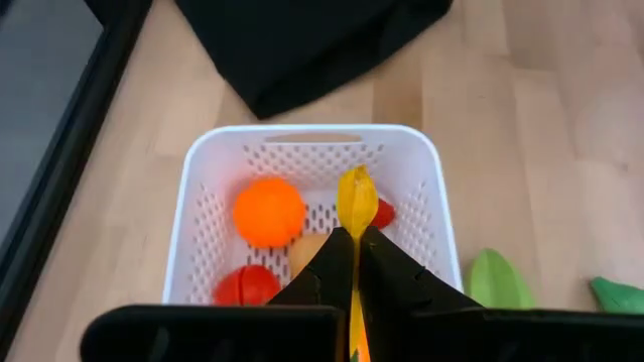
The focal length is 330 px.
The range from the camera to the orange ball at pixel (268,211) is 224 mm.
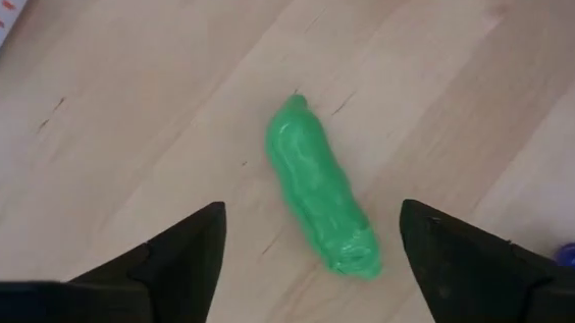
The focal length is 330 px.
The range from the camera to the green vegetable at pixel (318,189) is 141 mm.
